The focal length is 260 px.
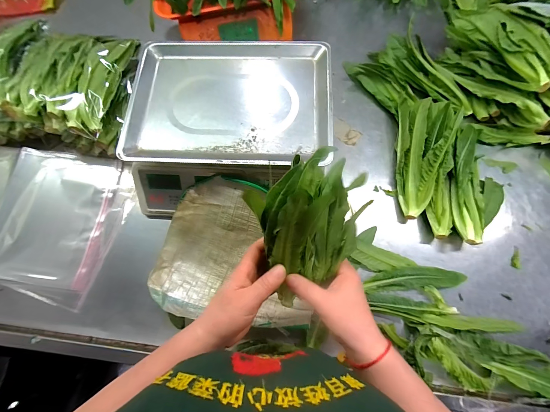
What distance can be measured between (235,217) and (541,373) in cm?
53.6

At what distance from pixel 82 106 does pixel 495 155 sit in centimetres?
79.6

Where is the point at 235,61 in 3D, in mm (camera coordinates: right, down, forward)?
(-71, -263, 465)

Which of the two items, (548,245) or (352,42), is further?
(352,42)

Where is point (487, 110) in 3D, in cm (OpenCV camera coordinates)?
(43.2, -19.4, 51.9)

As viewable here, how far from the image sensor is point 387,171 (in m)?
0.515

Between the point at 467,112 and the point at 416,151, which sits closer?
the point at 416,151

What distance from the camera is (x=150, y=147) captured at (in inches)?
16.35

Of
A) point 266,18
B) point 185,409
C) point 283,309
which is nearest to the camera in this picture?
point 185,409

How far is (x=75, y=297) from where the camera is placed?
449 millimetres

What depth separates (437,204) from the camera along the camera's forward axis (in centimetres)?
45.6

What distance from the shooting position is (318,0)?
64.4 centimetres

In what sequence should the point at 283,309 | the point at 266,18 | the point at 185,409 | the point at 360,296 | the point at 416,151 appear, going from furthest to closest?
the point at 266,18 > the point at 416,151 > the point at 283,309 > the point at 360,296 > the point at 185,409

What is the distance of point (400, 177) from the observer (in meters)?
0.490

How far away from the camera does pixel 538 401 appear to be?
14.48 inches

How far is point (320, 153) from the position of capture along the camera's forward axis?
281 mm

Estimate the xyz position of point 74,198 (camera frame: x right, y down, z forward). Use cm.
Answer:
(-38.9, -1.4, 49.7)

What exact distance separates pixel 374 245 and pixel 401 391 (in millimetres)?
244

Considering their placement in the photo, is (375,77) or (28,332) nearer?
(28,332)

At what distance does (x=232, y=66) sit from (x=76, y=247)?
44.3cm

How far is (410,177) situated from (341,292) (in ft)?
0.947

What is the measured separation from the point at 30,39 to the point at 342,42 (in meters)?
0.645

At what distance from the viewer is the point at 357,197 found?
49.9 cm
